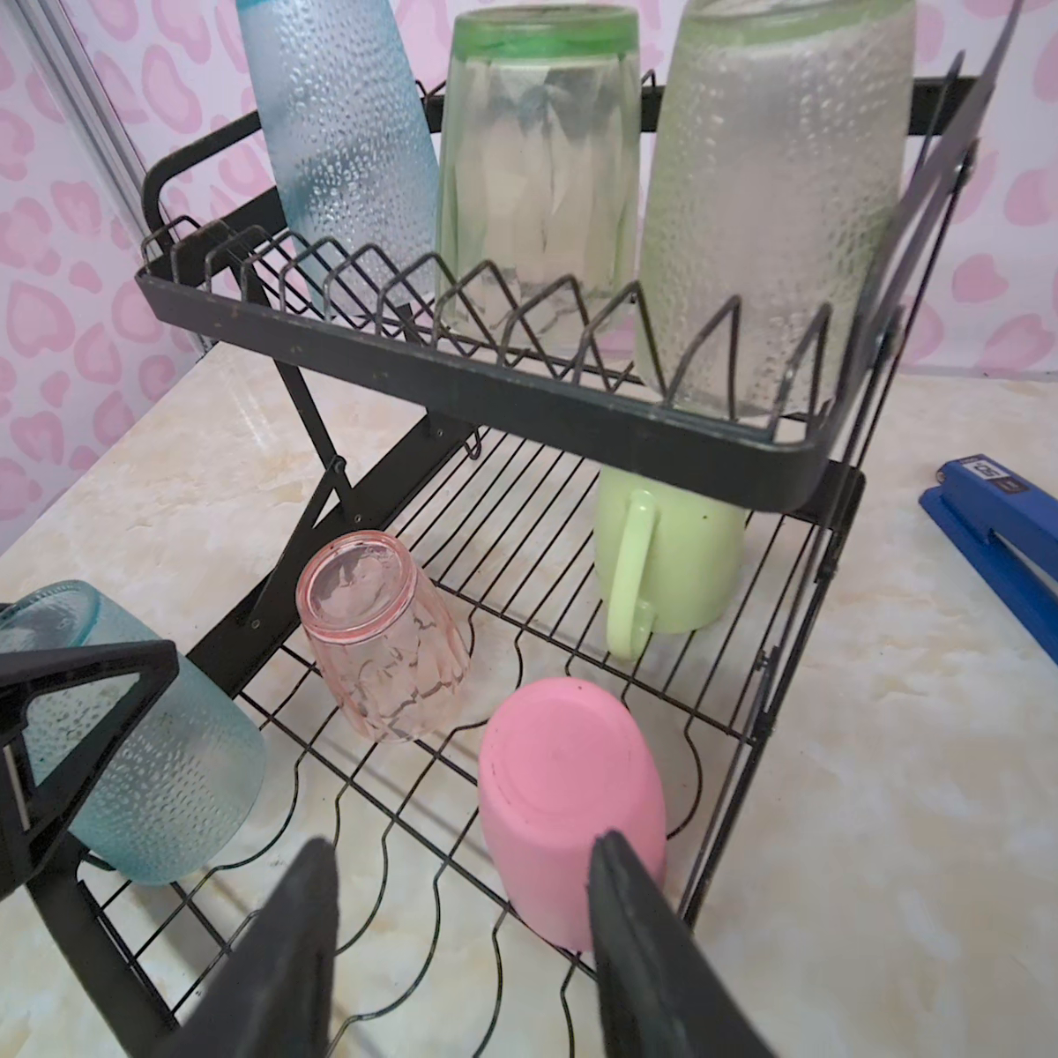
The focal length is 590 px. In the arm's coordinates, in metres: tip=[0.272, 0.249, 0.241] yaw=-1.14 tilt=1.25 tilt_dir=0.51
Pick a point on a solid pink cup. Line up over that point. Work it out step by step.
Solid pink cup: at (569, 787)
Going straight down, the gripper lands at: (574, 1043)
Error right in the picture ~ 0.017 m
Error up in the picture ~ 0.052 m
Picture right, in the arm's axes = (cos(yaw), sin(yaw)) = (cos(-1.14), sin(-1.14)) = (0.418, -0.909)
Picture up, in the arm's axes = (-sin(yaw), cos(yaw)) = (0.909, 0.418)
Move = error right * picture right + error up * picture up = 0.017 * (0.418, -0.909) + 0.052 * (0.909, 0.418) = (0.054, 0.006) m
Goal = tip + move = (0.272, 0.249) + (0.054, 0.006) = (0.326, 0.255) m
Distance to move = sqrt(0.054**2 + 0.006**2) = 0.054 m
Already lined up (within 0.02 m)? 0.054 >= 0.02, so no
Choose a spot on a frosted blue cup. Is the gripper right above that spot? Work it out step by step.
Frosted blue cup: at (166, 752)
Going straight down, the gripper lands at: (574, 1043)
Error right in the picture ~ -0.143 m
Error up in the picture ~ 0.079 m
Picture right, in the arm's axes = (cos(yaw), sin(yaw)) = (cos(-1.14), sin(-1.14)) = (0.418, -0.909)
Picture up, in the arm's axes = (-sin(yaw), cos(yaw)) = (0.909, 0.418)
Move = error right * picture right + error up * picture up = -0.143 * (0.418, -0.909) + 0.079 * (0.909, 0.418) = (0.012, 0.163) m
Goal = tip + move = (0.272, 0.249) + (0.012, 0.163) = (0.284, 0.412) m
Distance to move = sqrt(0.012**2 + 0.163**2) = 0.163 m
Lined up (within 0.02 m)? 0.163 >= 0.02, so no
